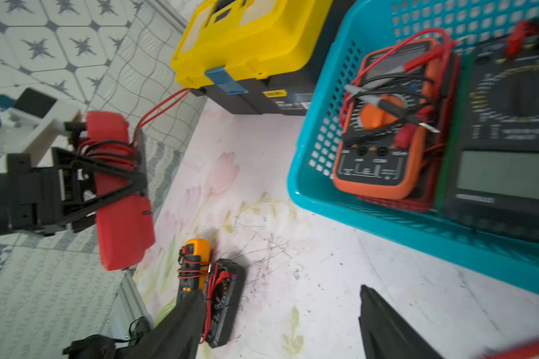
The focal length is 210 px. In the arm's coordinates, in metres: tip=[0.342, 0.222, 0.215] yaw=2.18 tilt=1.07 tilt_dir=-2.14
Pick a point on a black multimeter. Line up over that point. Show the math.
Black multimeter: at (511, 194)
Spot straight below the gripper: (379, 302)
Offset right in the image ~ 0.119 m
Offset up in the image ~ 0.064 m
Image right, in the arm's axes = (cos(yaw), sin(yaw)) = (cos(2.18), sin(2.18)) = (-0.572, 0.820)
Image up, in the arm's axes = (-sin(yaw), cos(yaw)) = (-0.820, -0.572)
Move = offset right * image right + offset up * image up = 0.119 * (-0.572, 0.820) + 0.064 * (-0.820, -0.572) = (-0.121, 0.061) m
Target = tip + move = (0.342, 0.222) + (-0.121, 0.061) = (0.221, 0.283) m
Distance to move = sqrt((-0.121)**2 + 0.061**2) = 0.136 m
Lined up already (within 0.02 m)? 0.136 >= 0.02, so no
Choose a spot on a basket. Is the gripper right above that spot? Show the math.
Basket: at (312, 191)
Spot straight below the gripper: (379, 302)
Offset right in the image ~ -0.031 m
Offset up in the image ~ 0.103 m
Image right, in the arm's axes = (cos(yaw), sin(yaw)) = (cos(2.18), sin(2.18)) = (-0.572, 0.820)
Image up, in the arm's axes = (-sin(yaw), cos(yaw)) = (-0.820, -0.572)
Move = offset right * image right + offset up * image up = -0.031 * (-0.572, 0.820) + 0.103 * (-0.820, -0.572) = (-0.067, -0.084) m
Target = tip + move = (0.342, 0.222) + (-0.067, -0.084) = (0.275, 0.138) m
Distance to move = sqrt((-0.067)**2 + (-0.084)**2) = 0.107 m
Lined up (within 0.02 m)? 0.107 >= 0.02, so no
